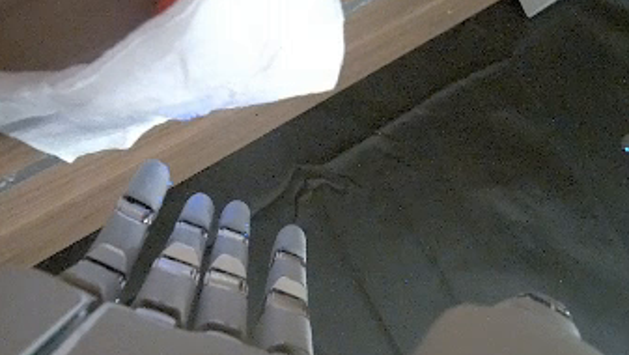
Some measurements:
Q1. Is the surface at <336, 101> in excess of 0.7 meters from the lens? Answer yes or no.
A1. no

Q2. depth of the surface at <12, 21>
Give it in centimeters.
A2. roughly 12.0 centimeters

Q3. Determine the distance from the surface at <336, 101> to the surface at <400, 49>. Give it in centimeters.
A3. roughly 9.8 centimeters

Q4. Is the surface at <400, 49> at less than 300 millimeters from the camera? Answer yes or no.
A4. no

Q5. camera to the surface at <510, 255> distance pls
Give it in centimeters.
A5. roughly 63.1 centimeters

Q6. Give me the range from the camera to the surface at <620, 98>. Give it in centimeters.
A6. roughly 75.4 centimeters

